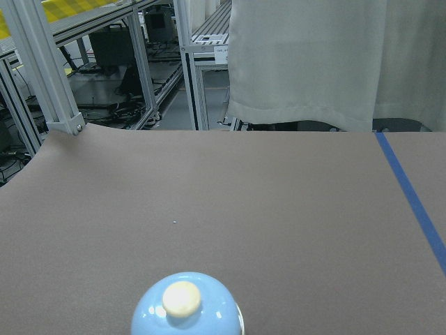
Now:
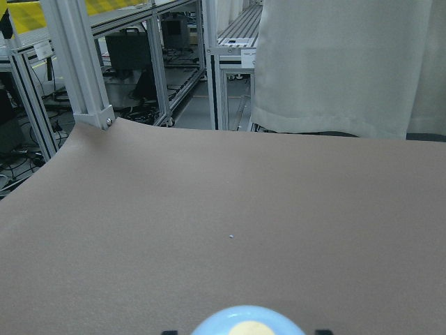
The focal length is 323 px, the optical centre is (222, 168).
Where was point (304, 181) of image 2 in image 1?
[244, 172]
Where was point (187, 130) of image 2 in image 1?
[149, 132]
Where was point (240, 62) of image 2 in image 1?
[213, 58]
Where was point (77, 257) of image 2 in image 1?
[48, 246]
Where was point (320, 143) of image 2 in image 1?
[264, 138]
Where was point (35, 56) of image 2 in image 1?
[17, 60]
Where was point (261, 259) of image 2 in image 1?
[197, 239]
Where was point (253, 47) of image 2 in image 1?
[225, 43]
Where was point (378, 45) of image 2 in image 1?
[342, 37]
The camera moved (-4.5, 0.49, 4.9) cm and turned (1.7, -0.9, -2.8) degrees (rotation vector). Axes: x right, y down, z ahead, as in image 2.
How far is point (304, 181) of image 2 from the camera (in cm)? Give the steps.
Match in image 1: (244, 172)
Lens distortion: small
With the camera's turn undone = (244, 172) rotated by (-1.7, 0.9, 2.8) degrees = (249, 183)
Shift in x = 249 - 304 = -55 px
Pixels from centre = 249 - 222 = 27 px
Depth = (focal length · move right - pixels from centre · move ahead) / shift = (323 · (-4.5) - 27 · 4.9) / (-55) = (-1453.5 - 132.3) / (-55) = -1585.8 / (-55) = 28.8 cm
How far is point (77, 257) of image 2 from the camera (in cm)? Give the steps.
Match in image 1: (48, 246)
Lens distortion: small
With the camera's turn undone = (48, 246) rotated by (-1.7, 0.9, 2.8) degrees = (49, 247)
Shift in x = 49 - 77 = -28 px
Pixels from centre = 49 - 222 = -173 px
Depth = (focal length · move right - pixels from centre · move ahead) / shift = (323 · (-4.5) - (-173) · 4.9) / (-28) = (-1453.5 - (-847.7)) / (-28) = -605.8 / (-28) = 21.6 cm
